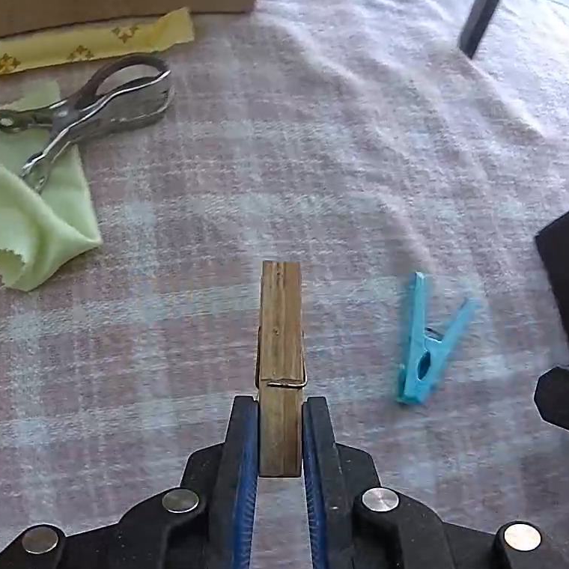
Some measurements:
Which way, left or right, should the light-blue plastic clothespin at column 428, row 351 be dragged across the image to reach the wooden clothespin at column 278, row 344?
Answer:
left
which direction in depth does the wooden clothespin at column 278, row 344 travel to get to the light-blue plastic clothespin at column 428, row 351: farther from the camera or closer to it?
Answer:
farther
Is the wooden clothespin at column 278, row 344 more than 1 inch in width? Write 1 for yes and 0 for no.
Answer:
0
